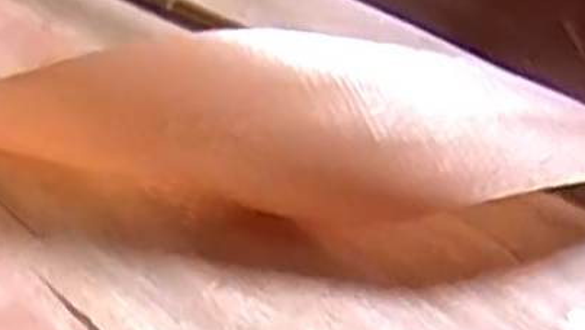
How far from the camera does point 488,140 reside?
0.56m

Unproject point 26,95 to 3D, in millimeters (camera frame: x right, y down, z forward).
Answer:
(-155, -40, 594)

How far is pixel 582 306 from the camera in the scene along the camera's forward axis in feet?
1.74

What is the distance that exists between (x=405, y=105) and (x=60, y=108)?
0.20 metres

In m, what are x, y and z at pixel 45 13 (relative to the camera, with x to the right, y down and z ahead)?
(-0.171, -0.104, 0.709)

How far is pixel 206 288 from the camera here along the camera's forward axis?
0.54 metres

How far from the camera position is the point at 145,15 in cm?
71.0

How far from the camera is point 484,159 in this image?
553 millimetres

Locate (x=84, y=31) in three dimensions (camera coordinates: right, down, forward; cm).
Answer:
(-14.1, -9.1, 69.5)

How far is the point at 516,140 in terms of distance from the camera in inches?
22.29

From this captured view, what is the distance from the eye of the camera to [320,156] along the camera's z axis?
556 mm

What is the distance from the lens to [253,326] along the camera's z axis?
52.3 centimetres

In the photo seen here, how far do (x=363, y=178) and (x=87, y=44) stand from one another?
23.8cm

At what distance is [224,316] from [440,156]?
0.481 feet

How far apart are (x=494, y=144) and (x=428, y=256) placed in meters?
0.07

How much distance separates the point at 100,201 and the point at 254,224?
0.09 m

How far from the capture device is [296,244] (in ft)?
1.84

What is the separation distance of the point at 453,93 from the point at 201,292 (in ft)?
0.62
